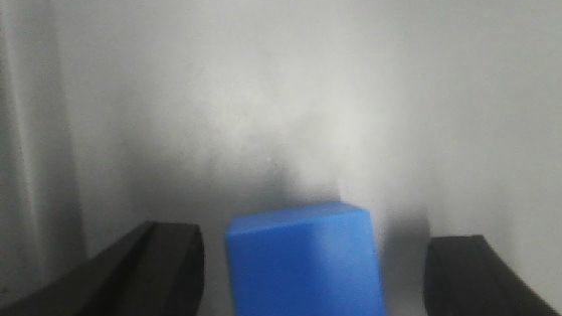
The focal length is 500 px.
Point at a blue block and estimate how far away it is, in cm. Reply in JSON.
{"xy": [307, 306], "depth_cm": 11.6}
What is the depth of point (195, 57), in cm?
14.4
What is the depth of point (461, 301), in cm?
9.2
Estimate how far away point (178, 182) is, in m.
0.145
